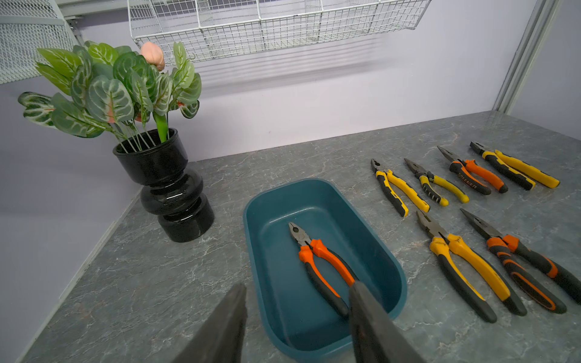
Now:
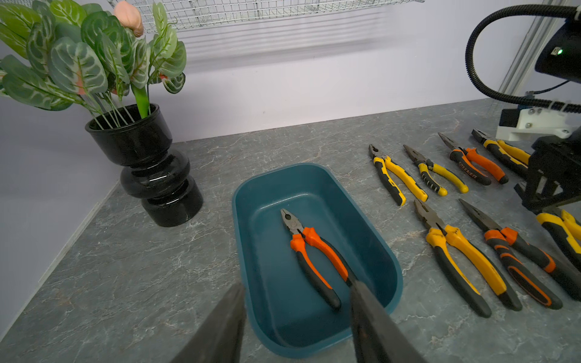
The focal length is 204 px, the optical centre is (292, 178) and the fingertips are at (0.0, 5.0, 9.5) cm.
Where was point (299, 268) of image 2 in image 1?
[308, 279]
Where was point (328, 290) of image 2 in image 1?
[337, 298]
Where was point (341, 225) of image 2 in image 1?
[347, 236]
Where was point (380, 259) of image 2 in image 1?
[385, 267]
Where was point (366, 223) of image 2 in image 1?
[371, 233]
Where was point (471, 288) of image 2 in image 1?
[475, 295]
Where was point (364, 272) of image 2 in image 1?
[371, 281]
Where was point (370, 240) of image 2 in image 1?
[375, 249]
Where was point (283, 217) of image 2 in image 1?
[291, 230]
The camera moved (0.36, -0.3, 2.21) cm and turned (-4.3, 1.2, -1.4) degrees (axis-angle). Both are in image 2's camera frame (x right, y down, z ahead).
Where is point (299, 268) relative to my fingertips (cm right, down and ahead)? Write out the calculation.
Same point in image 1: (308, 279)
Lens distortion: small
With the camera's turn undone = (308, 279) rotated by (4.3, -1.2, 1.4) degrees = (301, 261)
Shift in y = 261 - 268 = -7 px, too small to triangulate
Depth by eye: about 29.1 cm
Right of the camera: about 0.9 cm
Down from the camera: about 12.0 cm
Offset = (right, down, depth) - fingertips = (0.9, 12.0, 29.1) - (0.0, 5.0, 9.5) = (0.9, 7.0, 19.6) cm
Between the fingers? no
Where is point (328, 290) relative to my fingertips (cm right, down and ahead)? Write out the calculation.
Same point in image 1: (337, 298)
Lens distortion: small
With the camera's turn undone = (337, 298) rotated by (4.3, -1.2, 1.4) degrees = (328, 279)
Shift in y = 279 - 290 = -11 px
Pixels from centre = 279 - 178 = 101 px
Depth = (focal length * move down - pixels from centre * move ahead) / shift = (204 * (-0.3) - 101 * 2.21) / (-11) = (-61.2 - 223.21) / (-11) = -284.41 / (-11) = 25.9 cm
Right of the camera: about 4.5 cm
Down from the camera: about 13.3 cm
Offset = (right, down, depth) - fingertips = (4.5, 13.3, 25.9) - (0.0, 5.0, 9.5) = (4.5, 8.3, 16.4) cm
Between the fingers? no
